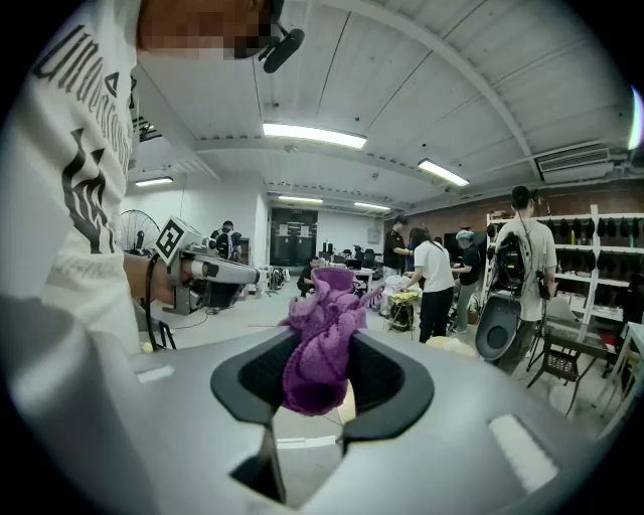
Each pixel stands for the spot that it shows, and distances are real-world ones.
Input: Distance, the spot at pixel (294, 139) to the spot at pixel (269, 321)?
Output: Approximately 309.2 cm.
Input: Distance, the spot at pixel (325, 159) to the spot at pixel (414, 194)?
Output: Approximately 316.5 cm.
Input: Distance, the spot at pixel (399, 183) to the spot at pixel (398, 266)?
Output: Approximately 250.6 cm.
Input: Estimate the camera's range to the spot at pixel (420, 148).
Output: Approximately 208.2 cm.
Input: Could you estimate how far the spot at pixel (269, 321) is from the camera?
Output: Approximately 230.7 cm.
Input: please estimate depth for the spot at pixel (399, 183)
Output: Approximately 367.4 cm.
